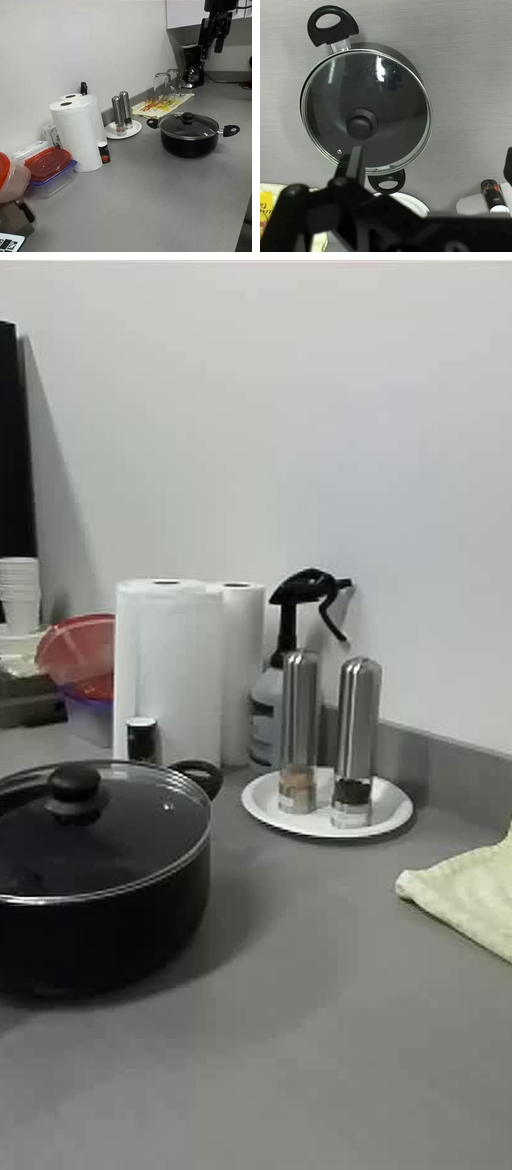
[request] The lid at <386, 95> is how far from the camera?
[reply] 452 mm
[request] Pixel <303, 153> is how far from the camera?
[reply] 661 mm
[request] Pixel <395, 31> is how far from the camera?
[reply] 500 mm
